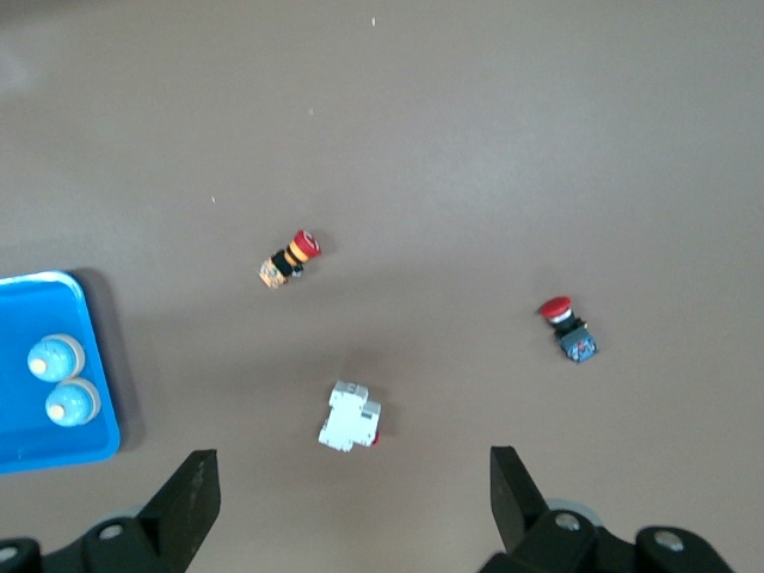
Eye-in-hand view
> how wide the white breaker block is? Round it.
I'd say 7 centimeters.
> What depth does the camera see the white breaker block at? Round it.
59 centimeters, roughly.
